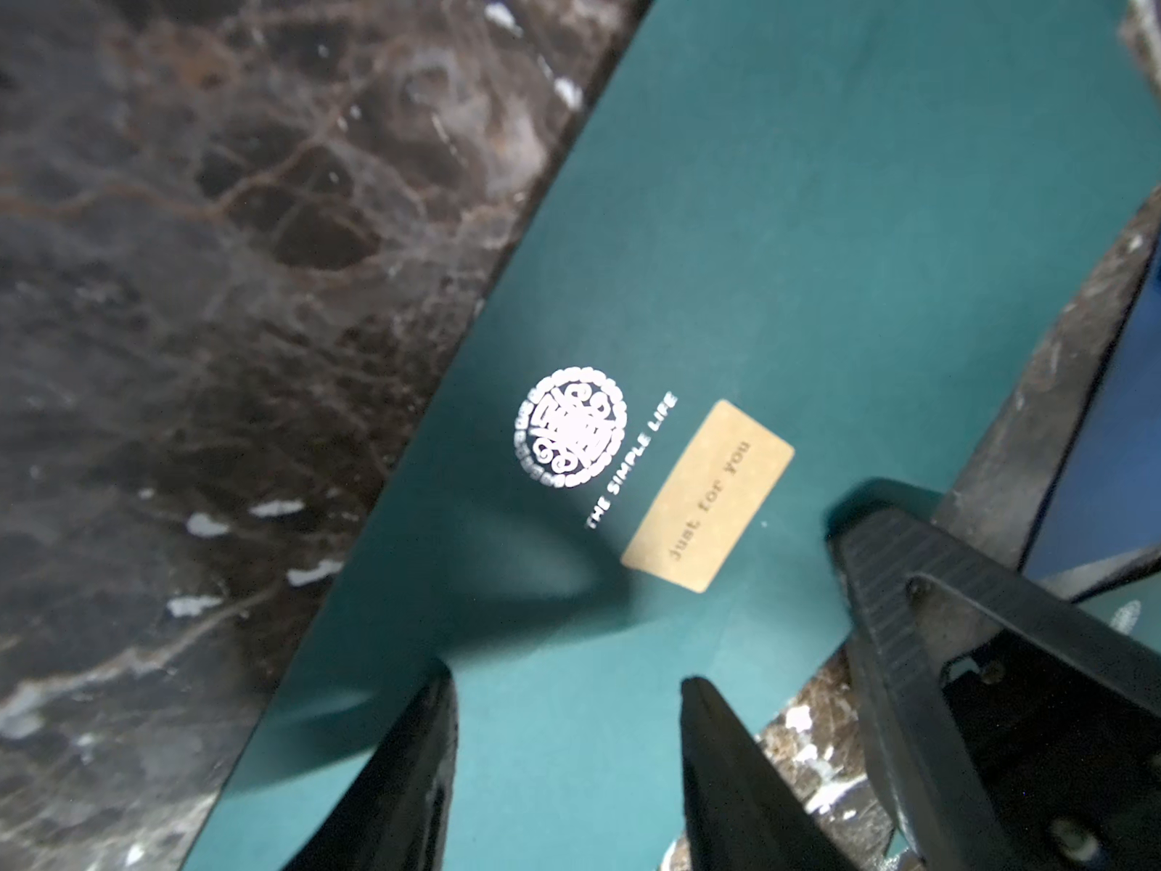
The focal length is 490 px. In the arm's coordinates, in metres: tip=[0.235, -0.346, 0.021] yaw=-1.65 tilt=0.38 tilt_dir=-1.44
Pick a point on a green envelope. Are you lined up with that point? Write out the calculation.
Green envelope: at (777, 264)
Where the gripper would land: (544, 668)
Error right in the image ≈ 0.044 m
Error up in the image ≈ 0.074 m
Image right, in the arm's axes = (cos(yaw), sin(yaw)) = (cos(-1.65), sin(-1.65)) = (-0.079, -0.997)
Image up, in the arm's axes = (-sin(yaw), cos(yaw)) = (0.997, -0.079)
Move = error right × image right + error up × image up = 0.044 × (-0.079, -0.997) + 0.074 × (0.997, -0.079) = (0.070, -0.050) m
New position = tip + move = (0.235, -0.346) + (0.070, -0.050) = (0.305, -0.396) m
Length of the move = √(0.070² + (-0.050)²) = 0.086 m
Lined up (within 0.02 m)? 0.086 ≥ 0.02, so no
